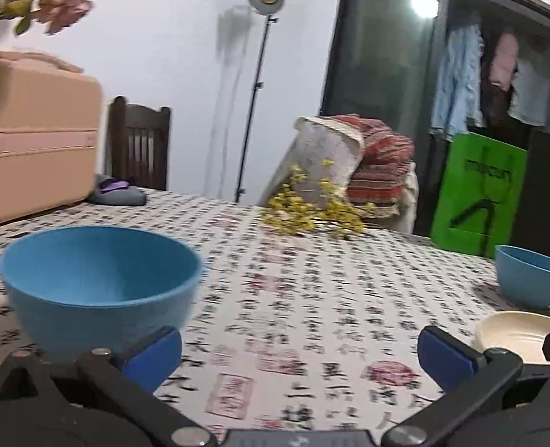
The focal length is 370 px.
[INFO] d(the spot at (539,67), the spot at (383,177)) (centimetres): 259
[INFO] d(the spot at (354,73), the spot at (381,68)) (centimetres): 19
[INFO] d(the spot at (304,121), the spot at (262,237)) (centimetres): 95
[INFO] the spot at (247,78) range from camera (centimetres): 196
